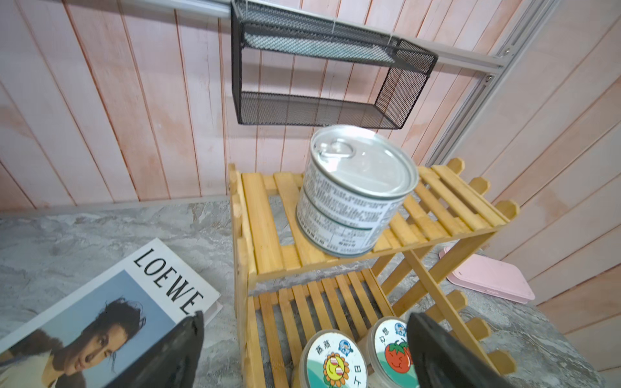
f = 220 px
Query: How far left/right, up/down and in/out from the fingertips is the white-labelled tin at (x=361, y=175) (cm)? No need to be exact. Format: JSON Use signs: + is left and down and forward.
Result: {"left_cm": -3, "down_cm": -4, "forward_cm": 6}
